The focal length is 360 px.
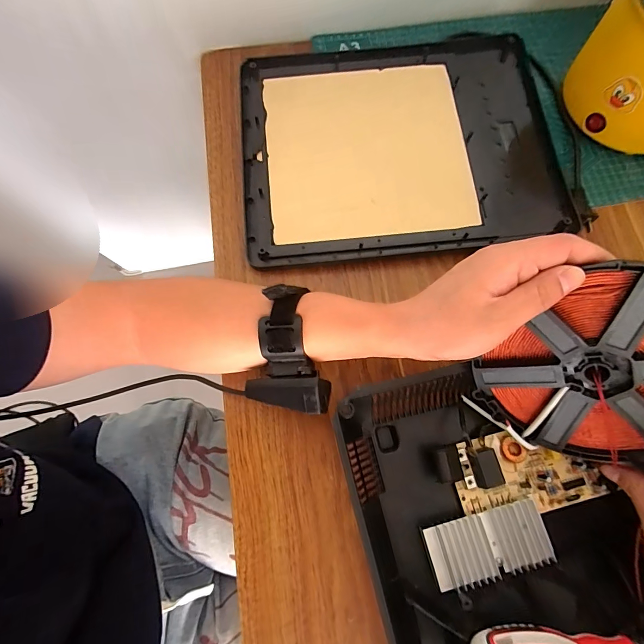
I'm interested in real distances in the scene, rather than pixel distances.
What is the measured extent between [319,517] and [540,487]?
0.193m

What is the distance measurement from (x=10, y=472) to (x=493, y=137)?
537 millimetres

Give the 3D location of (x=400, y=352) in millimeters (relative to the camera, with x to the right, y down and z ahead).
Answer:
(58, 23, 265)

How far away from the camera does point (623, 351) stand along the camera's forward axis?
0.785 ft

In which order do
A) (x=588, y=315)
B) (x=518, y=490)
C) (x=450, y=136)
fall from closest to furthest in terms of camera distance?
(x=588, y=315), (x=518, y=490), (x=450, y=136)

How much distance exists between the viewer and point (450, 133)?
438mm

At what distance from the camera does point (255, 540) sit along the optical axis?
31.2 cm

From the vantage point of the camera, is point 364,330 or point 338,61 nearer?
point 364,330

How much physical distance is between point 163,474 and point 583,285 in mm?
438

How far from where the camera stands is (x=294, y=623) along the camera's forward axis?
29.7cm

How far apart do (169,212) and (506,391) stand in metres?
0.780

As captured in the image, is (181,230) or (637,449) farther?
(181,230)

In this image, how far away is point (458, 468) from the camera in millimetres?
308

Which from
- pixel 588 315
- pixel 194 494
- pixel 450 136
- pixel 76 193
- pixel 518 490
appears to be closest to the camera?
pixel 588 315

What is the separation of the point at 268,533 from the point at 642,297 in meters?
0.328

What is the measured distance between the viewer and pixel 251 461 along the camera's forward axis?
33.0 cm

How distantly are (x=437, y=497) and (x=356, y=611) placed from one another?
0.115 m

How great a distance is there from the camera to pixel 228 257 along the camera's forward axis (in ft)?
1.273

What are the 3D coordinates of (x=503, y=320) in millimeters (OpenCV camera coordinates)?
(114, -1, 226)

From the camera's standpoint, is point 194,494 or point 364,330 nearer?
point 364,330

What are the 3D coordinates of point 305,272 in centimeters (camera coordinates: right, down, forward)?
(-1.8, -5.2, 38.2)

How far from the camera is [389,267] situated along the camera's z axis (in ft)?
1.261

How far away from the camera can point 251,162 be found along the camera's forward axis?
1.361ft
